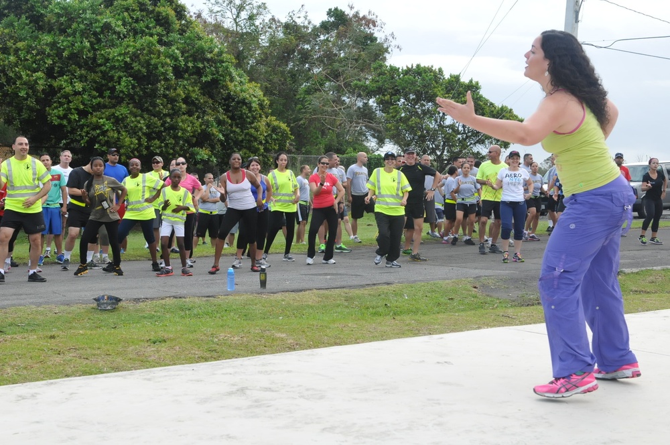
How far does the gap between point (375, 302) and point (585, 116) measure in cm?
479

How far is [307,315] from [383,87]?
3179 cm

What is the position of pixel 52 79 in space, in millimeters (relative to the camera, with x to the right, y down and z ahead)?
(-8233, -4170, 22188)

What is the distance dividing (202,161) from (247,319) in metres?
17.5

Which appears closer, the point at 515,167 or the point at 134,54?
the point at 515,167

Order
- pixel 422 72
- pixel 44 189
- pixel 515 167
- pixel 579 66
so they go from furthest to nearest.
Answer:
pixel 422 72
pixel 515 167
pixel 44 189
pixel 579 66

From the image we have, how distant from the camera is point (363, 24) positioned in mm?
46312

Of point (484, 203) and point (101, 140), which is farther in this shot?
point (101, 140)

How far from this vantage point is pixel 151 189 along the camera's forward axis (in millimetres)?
11961

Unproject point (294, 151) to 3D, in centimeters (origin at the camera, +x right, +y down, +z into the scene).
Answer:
(-237, -416, 4441)

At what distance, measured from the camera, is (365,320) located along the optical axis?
7.42 m

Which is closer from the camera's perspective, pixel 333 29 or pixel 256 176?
pixel 256 176

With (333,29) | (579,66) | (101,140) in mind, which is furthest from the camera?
(333,29)

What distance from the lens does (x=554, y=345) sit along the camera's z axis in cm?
422

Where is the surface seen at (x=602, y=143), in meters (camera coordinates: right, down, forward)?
(1.54, -0.46, 4.37)

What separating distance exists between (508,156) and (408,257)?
262 centimetres

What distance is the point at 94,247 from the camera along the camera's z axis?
12820 mm

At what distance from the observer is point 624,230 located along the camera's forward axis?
4.57 metres

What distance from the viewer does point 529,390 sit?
4305mm

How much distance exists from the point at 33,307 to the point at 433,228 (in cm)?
1175

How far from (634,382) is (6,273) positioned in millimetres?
9853

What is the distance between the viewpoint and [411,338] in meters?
5.83

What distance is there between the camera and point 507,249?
13.2 metres
